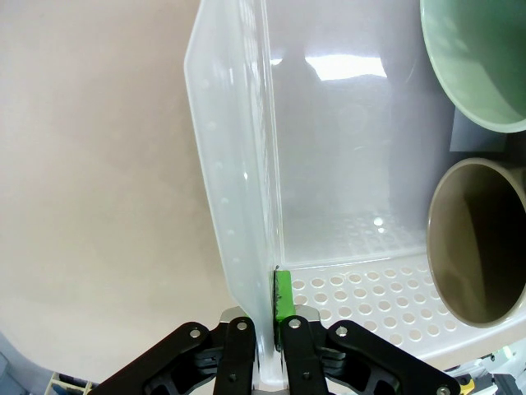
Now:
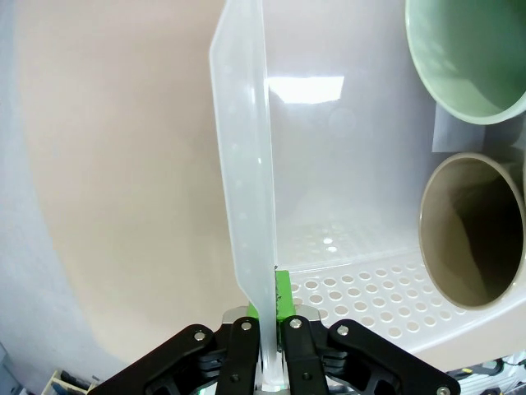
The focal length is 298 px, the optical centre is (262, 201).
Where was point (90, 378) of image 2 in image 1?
[86, 378]
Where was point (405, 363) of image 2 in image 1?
on the gripper
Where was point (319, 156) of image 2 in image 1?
[56, 200]
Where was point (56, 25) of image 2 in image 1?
out of view
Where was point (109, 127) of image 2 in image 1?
out of view
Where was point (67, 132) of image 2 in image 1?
out of view
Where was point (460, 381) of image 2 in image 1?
hidden
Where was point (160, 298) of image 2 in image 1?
[28, 318]
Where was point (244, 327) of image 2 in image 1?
on the gripper
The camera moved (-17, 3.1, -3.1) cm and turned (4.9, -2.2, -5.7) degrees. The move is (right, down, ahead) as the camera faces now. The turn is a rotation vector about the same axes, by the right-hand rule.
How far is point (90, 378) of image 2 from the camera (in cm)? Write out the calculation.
Same point in image 1: (86, 378)
Lens distortion: too large to triangulate
Depth ≈ 204.6 cm
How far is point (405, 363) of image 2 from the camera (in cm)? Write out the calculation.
Same point in image 1: it moves with the camera, so can't triangulate
Depth ≈ 7.3 cm
